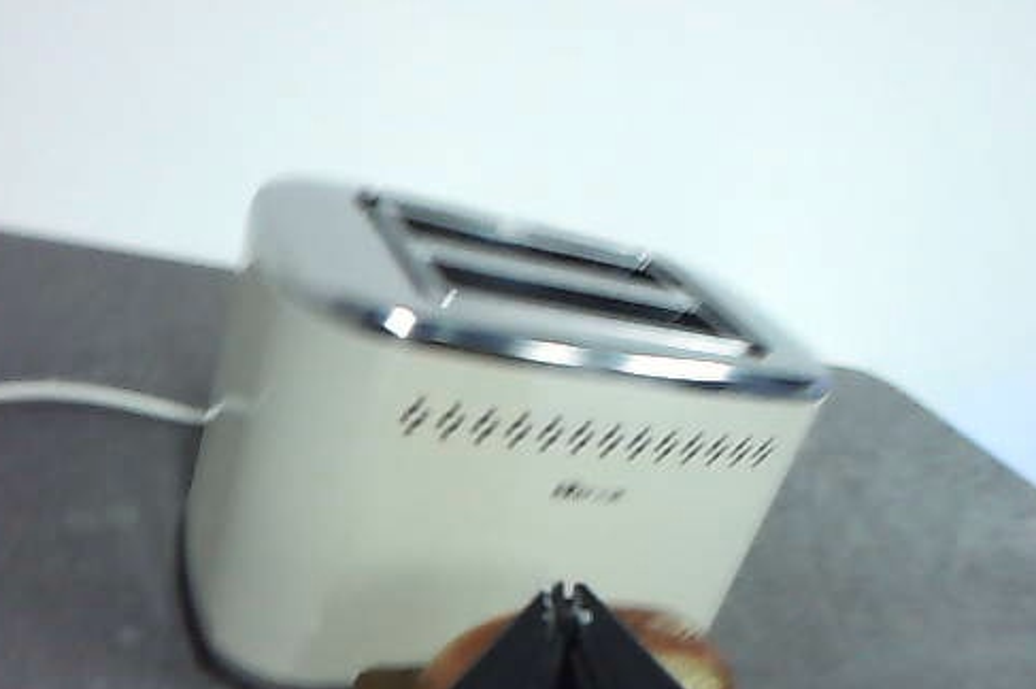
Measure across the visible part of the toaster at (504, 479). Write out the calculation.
Actual span ≈ 23.7 cm
Edge pixels: (214, 417), (753, 533)
Span in pixels = √((753 - 214)² + (533 - 417)²) = 551 px
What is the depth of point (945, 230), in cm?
111.3
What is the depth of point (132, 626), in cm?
41.0
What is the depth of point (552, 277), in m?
0.415
